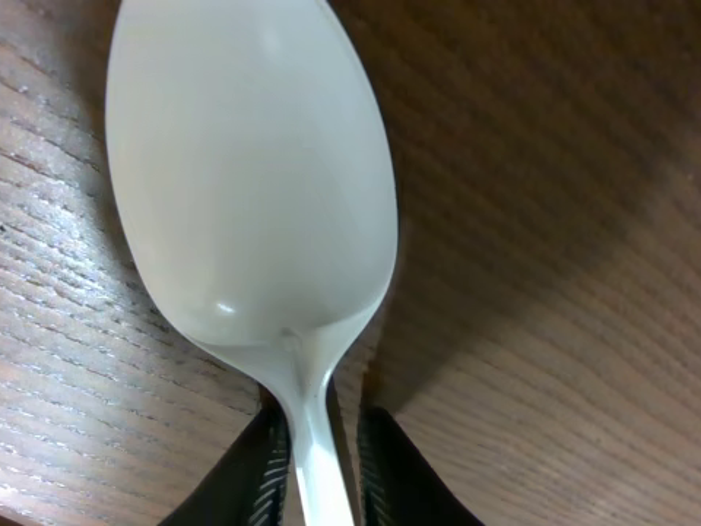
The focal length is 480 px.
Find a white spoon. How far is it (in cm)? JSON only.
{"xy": [250, 162], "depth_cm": 6.3}
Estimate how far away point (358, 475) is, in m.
0.108
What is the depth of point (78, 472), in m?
0.102
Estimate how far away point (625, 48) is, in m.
0.060
